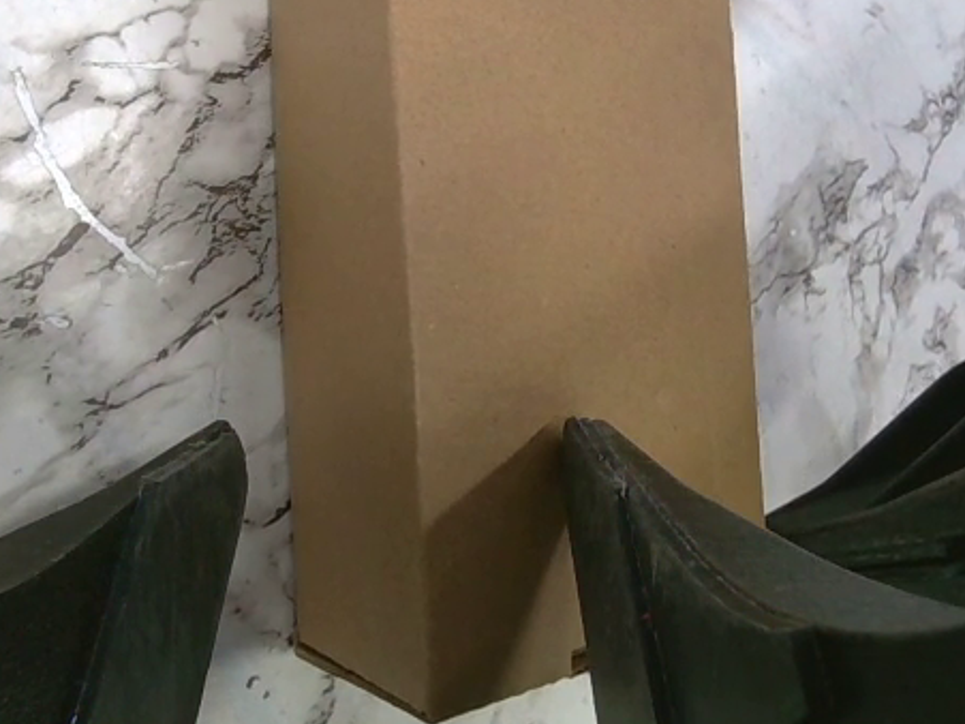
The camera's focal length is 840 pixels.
Say whether the cardboard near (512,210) is left of the gripper. Yes or no?
No.

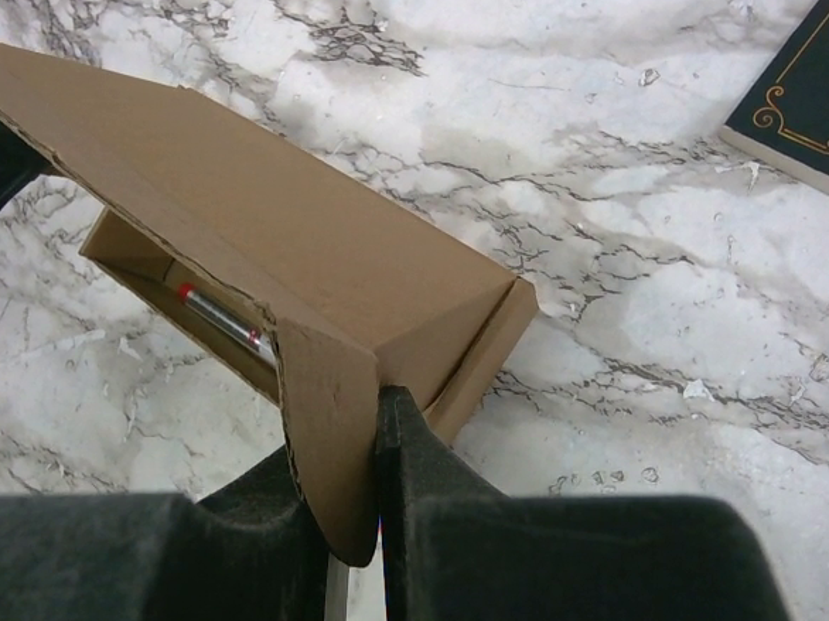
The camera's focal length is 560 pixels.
Say whether the dark book near (790,119) is left of the gripper. Yes or no?
No.

